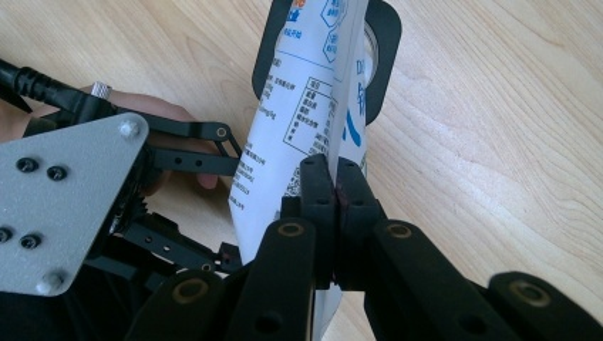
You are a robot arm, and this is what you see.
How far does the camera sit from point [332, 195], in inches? 3.2 in.
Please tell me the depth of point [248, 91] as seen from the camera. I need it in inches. 9.9 in.
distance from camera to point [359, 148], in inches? 4.8 in.
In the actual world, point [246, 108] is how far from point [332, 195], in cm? 18.6 cm.
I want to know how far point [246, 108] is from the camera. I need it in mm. 252 mm.
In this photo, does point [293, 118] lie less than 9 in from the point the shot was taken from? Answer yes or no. Yes.
